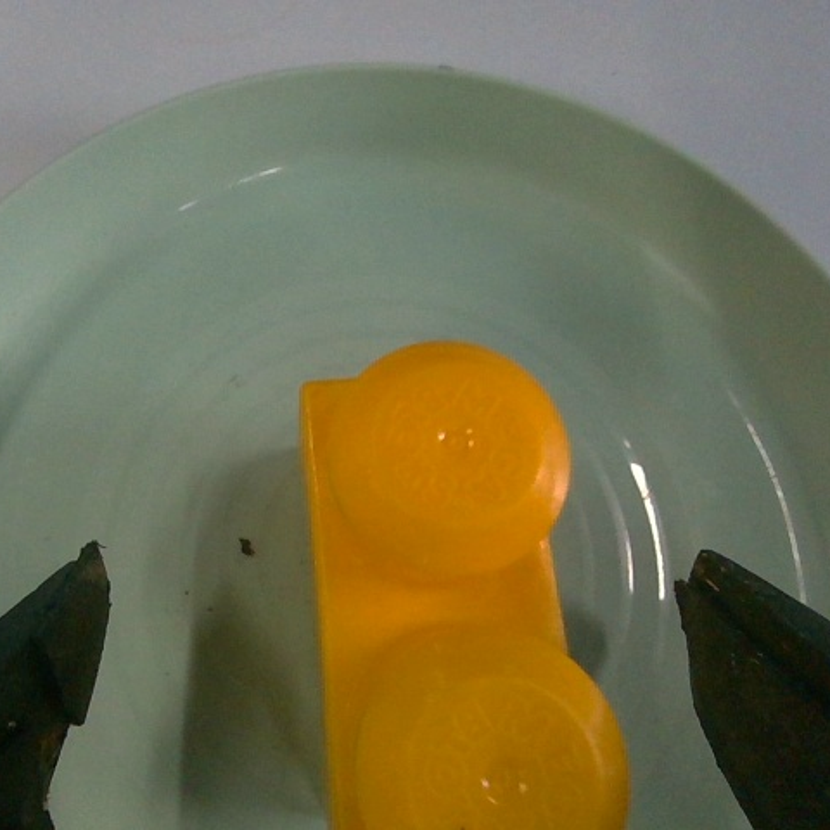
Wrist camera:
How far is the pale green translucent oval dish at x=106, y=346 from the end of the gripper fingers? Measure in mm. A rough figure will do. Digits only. 70
